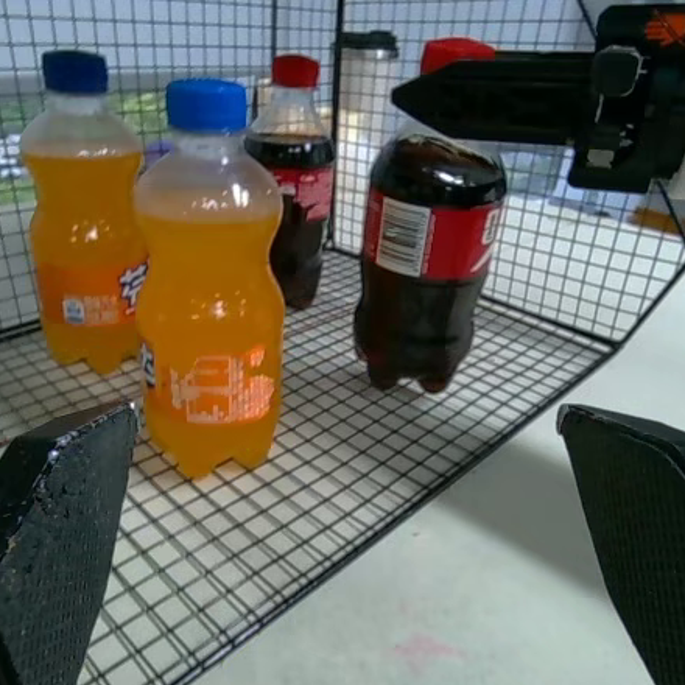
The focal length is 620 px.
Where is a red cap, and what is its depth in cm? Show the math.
Pixel: (442, 53)
Endpoints: (422, 58), (484, 44)
Apparent size = sqrt((484 - 422)**2 + (58 - 44)**2) = 64 px
Physical size ~ 2.4 cm
Distance = focal length * physical size / apparent size = 620 * 2.4 / 64 = 23.2 cm
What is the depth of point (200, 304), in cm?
24.2
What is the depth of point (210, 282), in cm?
24.1
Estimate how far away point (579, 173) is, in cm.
22.3
